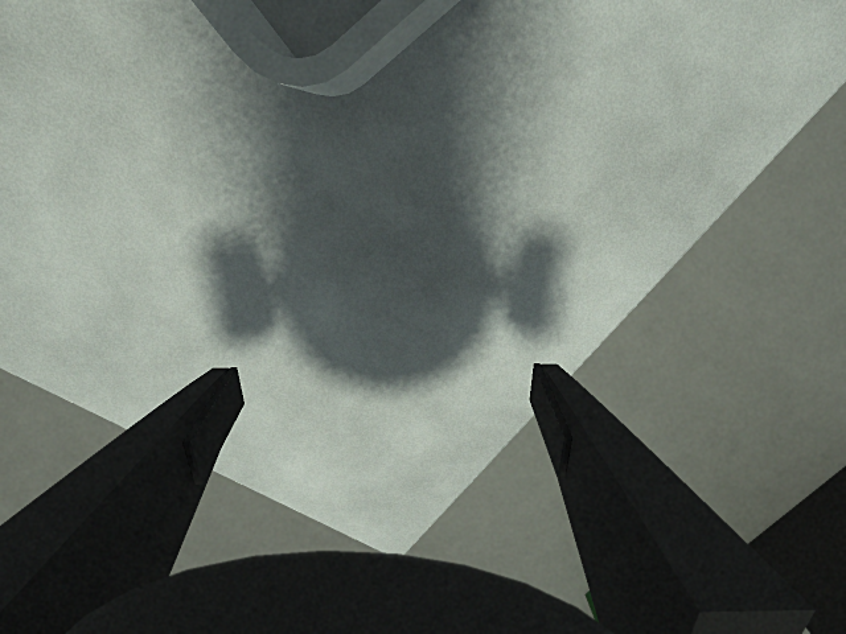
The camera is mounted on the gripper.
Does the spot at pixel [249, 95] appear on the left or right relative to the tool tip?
Left
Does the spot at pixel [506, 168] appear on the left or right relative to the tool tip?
Right
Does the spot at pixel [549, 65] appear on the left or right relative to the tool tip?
Right
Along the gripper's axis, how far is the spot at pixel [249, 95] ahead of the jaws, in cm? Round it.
5 cm
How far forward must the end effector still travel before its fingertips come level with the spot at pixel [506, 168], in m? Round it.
0.05 m
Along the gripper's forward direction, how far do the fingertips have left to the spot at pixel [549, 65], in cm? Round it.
5 cm
